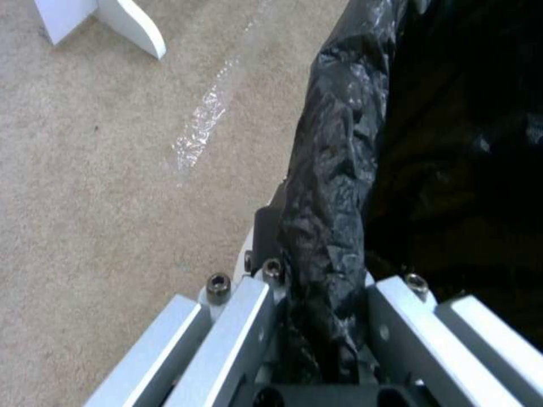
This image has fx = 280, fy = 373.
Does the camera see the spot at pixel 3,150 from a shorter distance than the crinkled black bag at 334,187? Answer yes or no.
No

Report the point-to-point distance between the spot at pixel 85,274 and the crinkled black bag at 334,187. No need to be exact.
Straight line: 16 inches.

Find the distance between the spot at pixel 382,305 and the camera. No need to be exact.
About 3 inches from the camera.

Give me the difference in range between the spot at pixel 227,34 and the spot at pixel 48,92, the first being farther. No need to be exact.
Approximately 6 inches.

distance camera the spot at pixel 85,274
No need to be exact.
15 inches or so.

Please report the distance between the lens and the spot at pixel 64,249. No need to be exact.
I'd estimate 15 inches.

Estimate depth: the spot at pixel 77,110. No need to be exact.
18 inches or so.

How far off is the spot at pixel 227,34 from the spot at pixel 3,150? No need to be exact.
The distance is about 17 inches.

